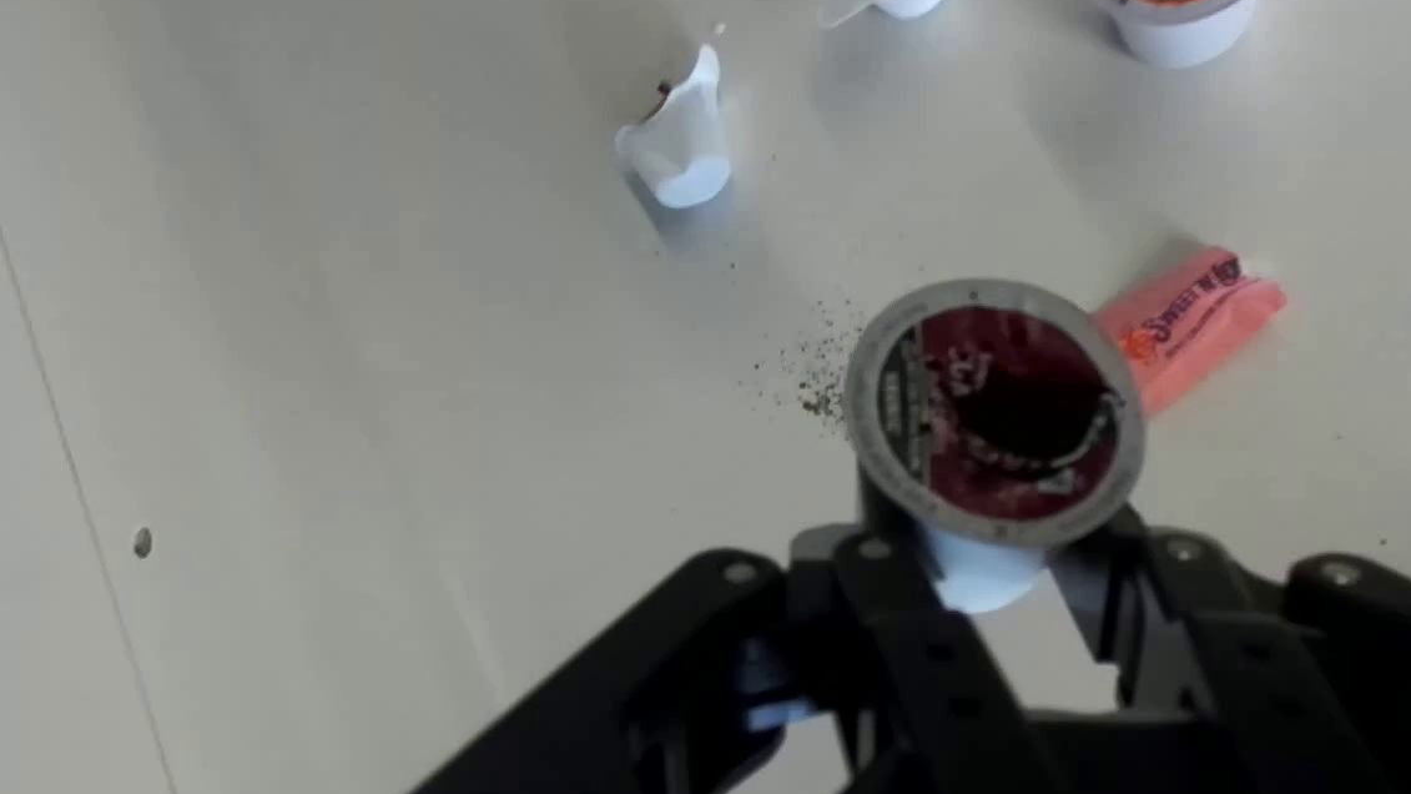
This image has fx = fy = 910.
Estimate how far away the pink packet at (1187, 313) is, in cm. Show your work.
Physical size ~ 3.0 cm
Endpoints: (1158, 272), (1222, 361)
Apparent size = sqrt((1222 - 1158)**2 + (361 - 272)**2) = 110 px
Distance = focal length * physical size / apparent size = 910 * 3.0 / 110 = 24.8 cm
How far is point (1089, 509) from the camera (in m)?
0.140
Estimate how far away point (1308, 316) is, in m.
0.245
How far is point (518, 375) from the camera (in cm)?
34.4
